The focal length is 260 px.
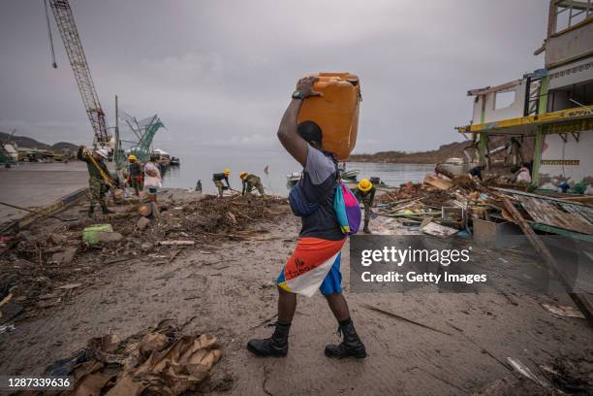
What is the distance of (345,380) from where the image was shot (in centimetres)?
209

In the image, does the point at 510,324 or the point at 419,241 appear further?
the point at 419,241

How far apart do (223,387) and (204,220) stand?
513 centimetres

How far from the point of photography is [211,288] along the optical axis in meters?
3.68

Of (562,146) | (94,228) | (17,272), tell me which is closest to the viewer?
(17,272)

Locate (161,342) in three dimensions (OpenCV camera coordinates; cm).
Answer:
(-117, 124, 227)

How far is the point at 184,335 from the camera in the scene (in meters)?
2.47

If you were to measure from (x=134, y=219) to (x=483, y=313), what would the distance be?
7835 millimetres

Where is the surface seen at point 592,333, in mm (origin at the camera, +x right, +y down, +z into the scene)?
(3221, 1471, 2854)

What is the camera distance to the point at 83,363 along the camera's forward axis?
2.10m

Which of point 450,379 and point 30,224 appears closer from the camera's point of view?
point 450,379

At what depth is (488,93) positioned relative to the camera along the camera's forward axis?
13742 millimetres

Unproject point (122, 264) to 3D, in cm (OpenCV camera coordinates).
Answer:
(-295, 113, 445)

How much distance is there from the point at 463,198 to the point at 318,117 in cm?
819

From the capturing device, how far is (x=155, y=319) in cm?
288

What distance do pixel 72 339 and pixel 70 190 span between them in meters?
11.9

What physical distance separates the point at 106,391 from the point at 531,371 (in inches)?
133

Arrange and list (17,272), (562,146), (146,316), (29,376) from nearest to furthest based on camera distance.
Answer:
1. (29,376)
2. (146,316)
3. (17,272)
4. (562,146)

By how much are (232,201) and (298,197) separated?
7.75m

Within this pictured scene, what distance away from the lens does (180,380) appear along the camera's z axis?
1844mm

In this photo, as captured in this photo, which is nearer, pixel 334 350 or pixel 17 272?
pixel 334 350

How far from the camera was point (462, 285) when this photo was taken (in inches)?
158

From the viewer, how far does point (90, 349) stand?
227cm
